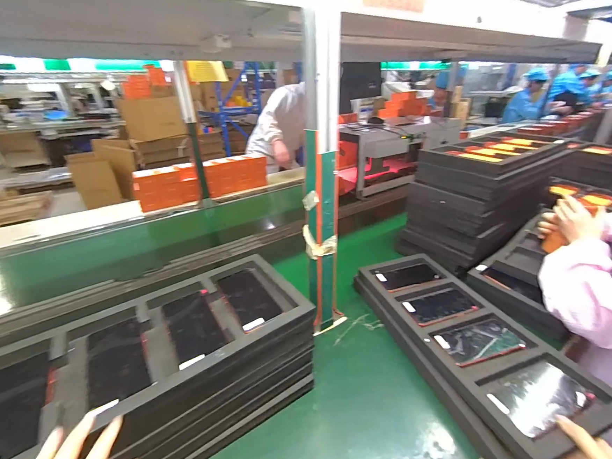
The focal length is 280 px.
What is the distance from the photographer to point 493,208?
854 millimetres

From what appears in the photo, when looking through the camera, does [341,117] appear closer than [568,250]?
No

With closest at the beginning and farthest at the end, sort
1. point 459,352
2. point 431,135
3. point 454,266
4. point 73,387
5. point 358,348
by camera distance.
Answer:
point 73,387, point 459,352, point 358,348, point 454,266, point 431,135

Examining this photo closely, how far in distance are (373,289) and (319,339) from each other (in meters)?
0.185

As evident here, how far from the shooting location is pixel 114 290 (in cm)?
83.8

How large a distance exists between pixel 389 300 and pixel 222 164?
117.1cm

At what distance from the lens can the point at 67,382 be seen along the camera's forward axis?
1.266 ft

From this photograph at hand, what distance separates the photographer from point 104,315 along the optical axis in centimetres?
48.0

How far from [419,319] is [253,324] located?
1.289 feet

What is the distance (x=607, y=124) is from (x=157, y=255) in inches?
108.35

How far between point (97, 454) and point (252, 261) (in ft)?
1.261

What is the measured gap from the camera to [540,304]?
0.649 metres

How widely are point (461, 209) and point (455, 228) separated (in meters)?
0.060

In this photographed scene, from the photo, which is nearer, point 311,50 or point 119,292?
point 311,50

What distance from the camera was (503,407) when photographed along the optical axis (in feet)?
1.460

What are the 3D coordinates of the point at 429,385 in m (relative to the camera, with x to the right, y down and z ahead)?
(0.243, 0.307, 0.547)

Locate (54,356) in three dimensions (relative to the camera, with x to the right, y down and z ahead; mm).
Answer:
(-367, 185, 406)

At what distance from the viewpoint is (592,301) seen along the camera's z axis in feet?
1.812

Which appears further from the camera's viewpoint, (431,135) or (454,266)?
(431,135)

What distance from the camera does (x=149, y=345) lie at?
17.05 inches

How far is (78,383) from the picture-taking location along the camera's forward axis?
38.4 cm

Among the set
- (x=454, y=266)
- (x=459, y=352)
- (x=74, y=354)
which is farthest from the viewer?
(x=454, y=266)

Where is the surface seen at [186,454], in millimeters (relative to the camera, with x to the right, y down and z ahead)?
(-165, 310, 383)
